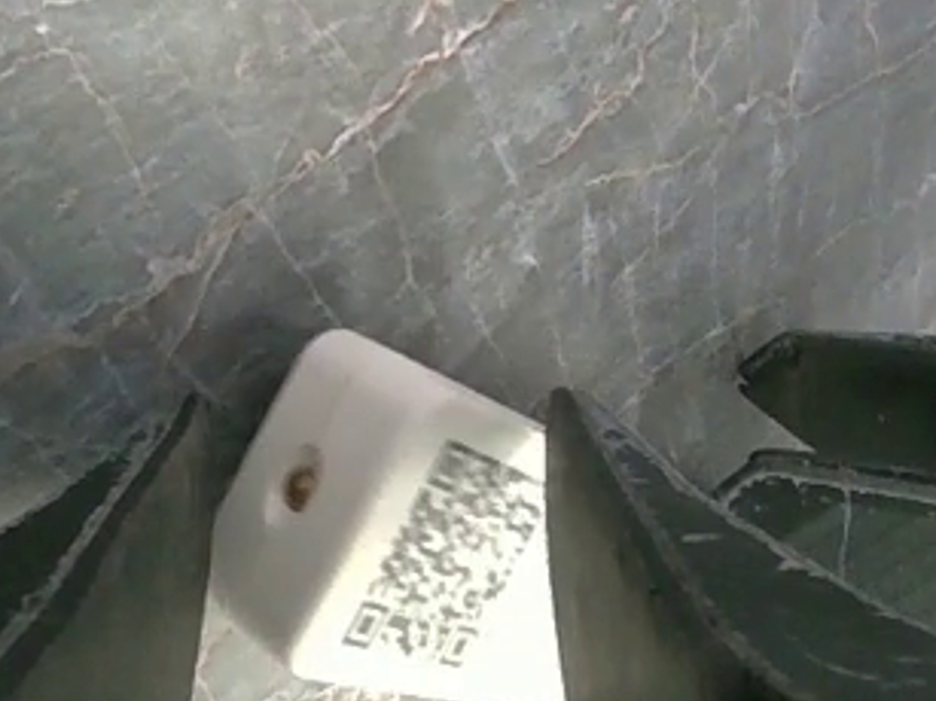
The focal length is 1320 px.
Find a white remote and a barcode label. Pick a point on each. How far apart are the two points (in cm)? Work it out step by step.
White remote: pixel (379, 528), depth ~ 14.4 cm
Barcode label: pixel (477, 507), depth ~ 15.3 cm
Difference across the image ~ 1.1 cm
Depth difference = 15.3 - 14.4 = 0.9 cm
Straight-line distance = sqrt(difference across the image**2 + depth difference**2) = sqrt(1.1**2 + 0.9**2) = 1.4 cm
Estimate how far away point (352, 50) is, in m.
0.15
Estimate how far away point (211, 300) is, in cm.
14.8
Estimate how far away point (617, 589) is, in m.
0.10
